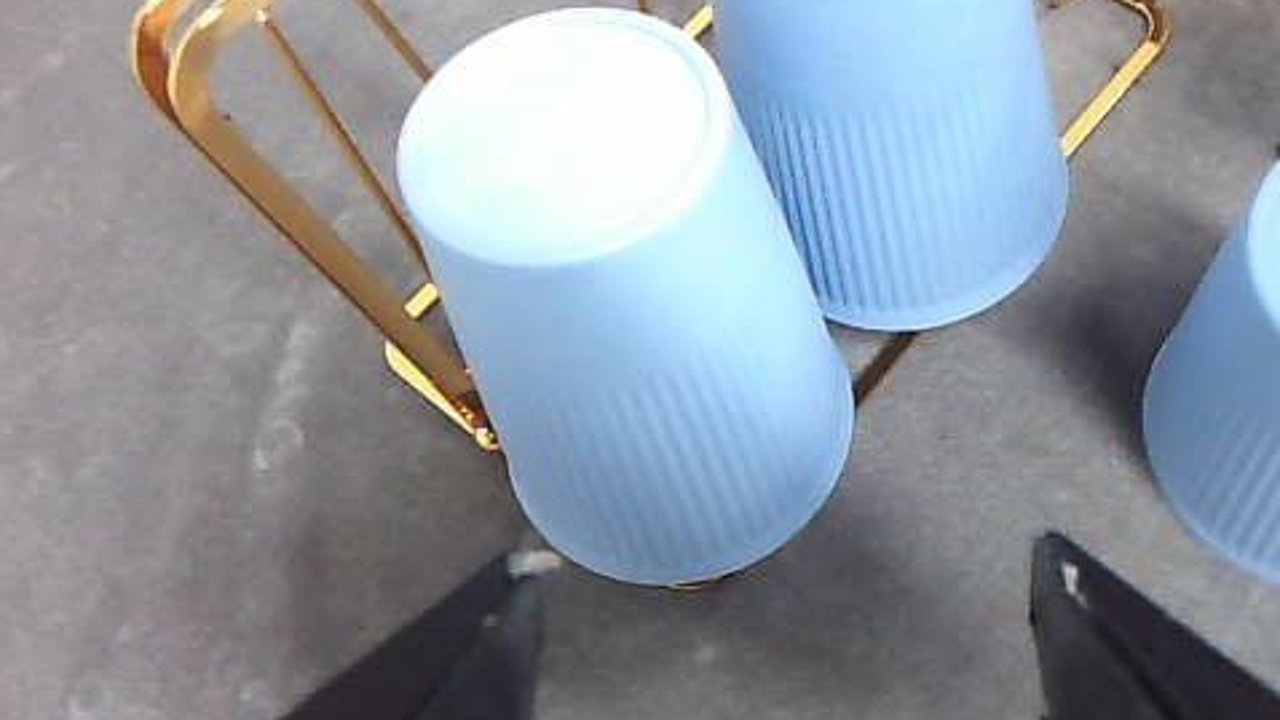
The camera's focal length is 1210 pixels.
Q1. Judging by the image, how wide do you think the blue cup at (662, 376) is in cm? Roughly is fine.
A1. About 6 cm

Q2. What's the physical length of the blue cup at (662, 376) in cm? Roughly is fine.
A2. About 12 cm

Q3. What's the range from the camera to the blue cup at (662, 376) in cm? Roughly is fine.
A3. About 21 cm

